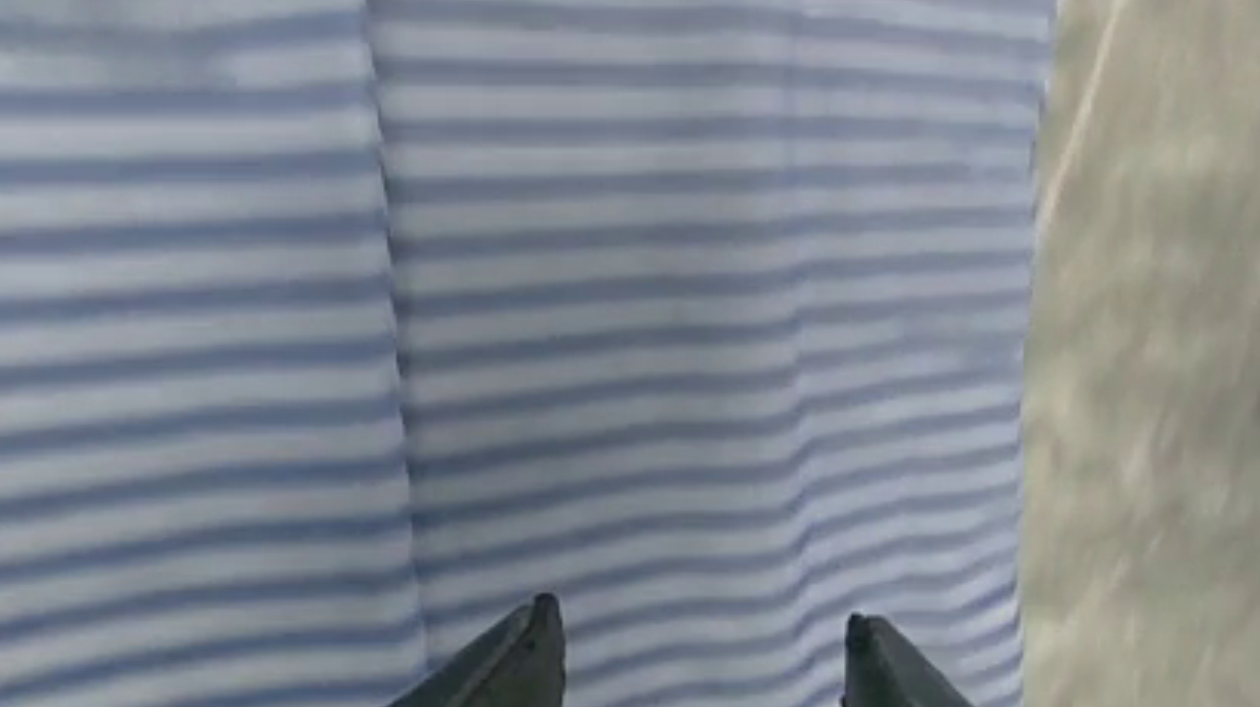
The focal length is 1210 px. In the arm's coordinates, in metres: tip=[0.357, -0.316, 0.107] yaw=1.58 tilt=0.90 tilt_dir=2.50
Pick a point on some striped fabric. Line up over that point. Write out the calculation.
Striped fabric: at (367, 195)
Going straight down, the gripper lands at: (423, 507)
Offset right in the image ≈ -0.008 m
Offset up in the image ≈ 0.055 m
Image right, in the arm's axes = (cos(yaw), sin(yaw)) = (cos(1.58), sin(1.58)) = (-0.009, 1.000)
Image up, in the arm's axes = (-sin(yaw), cos(yaw)) = (-1.000, -0.009)
Move = offset right · image right + offset up · image up = -0.008 · (-0.009, 1.000) + 0.055 · (-1.000, -0.009) = (-0.055, -0.008) m
New position = tip + move = (0.357, -0.316) + (-0.055, -0.008) = (0.302, -0.324) m
Distance to move = √((-0.055)² + (-0.008)²) = 0.056 m
Lined up before moving (within 0.02 m)? 0.056 ≥ 0.02, so no
